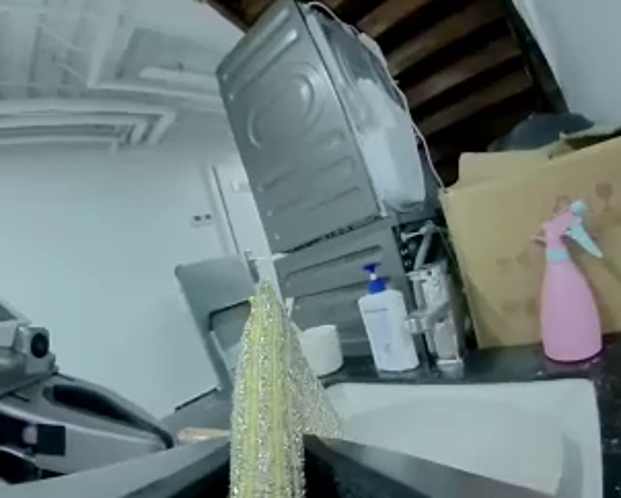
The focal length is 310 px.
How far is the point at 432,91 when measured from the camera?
1.954 m

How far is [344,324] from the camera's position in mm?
999

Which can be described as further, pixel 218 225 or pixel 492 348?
pixel 218 225

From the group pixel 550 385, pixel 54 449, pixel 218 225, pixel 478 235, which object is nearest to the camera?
pixel 54 449

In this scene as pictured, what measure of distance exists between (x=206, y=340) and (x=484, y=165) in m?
1.990

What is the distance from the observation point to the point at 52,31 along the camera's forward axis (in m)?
1.343

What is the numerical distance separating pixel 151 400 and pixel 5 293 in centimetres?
123.0

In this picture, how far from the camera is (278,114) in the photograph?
1.050m

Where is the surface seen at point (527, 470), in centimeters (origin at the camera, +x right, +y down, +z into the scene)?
(21.9, 21.0, 22.8)

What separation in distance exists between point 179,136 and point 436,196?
2.440 m

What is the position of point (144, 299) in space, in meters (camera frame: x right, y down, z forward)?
(-1.222, 0.359, 2.085)

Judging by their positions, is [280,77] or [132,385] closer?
[280,77]

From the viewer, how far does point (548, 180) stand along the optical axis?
388mm

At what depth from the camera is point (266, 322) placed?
114 millimetres

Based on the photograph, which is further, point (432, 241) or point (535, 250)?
point (432, 241)

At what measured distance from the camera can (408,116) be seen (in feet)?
3.735

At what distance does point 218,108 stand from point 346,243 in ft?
7.505

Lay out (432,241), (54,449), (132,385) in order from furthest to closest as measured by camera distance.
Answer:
(132,385)
(432,241)
(54,449)

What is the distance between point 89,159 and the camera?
2049 millimetres

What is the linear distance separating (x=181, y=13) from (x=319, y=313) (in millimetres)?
1830

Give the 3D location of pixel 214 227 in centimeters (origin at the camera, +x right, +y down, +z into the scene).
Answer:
(-85.1, -20.1, 269.2)

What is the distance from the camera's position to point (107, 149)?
2.173 meters

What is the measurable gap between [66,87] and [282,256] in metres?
2.184
